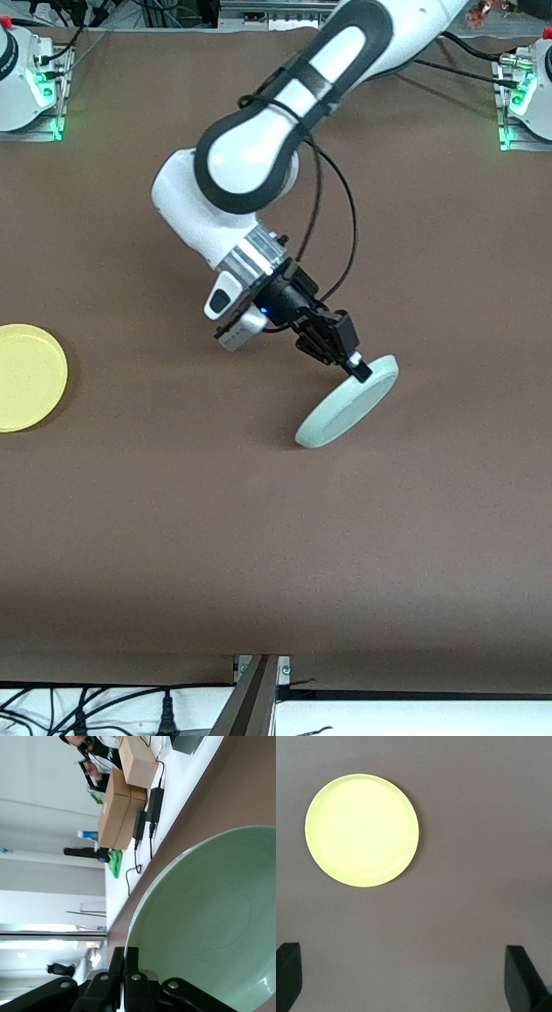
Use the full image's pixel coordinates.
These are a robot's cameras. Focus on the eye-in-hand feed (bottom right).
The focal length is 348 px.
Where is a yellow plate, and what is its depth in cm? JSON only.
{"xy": [363, 829], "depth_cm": 56.5}
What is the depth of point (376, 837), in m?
0.565
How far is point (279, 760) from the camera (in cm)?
56.1
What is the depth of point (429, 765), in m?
0.550
